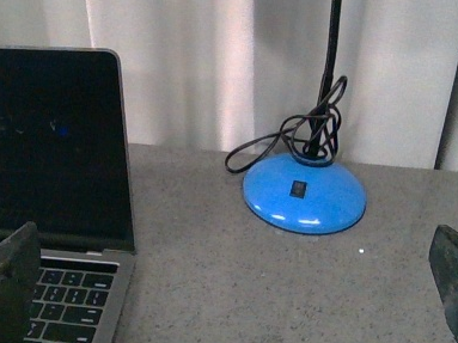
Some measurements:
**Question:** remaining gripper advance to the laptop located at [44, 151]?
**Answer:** That'd be 10.5 in.

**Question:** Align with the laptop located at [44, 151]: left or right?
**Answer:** Left, that's it.

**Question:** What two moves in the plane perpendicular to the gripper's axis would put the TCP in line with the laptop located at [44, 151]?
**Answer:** Go 5.1 in to the left and 5.9 in down.

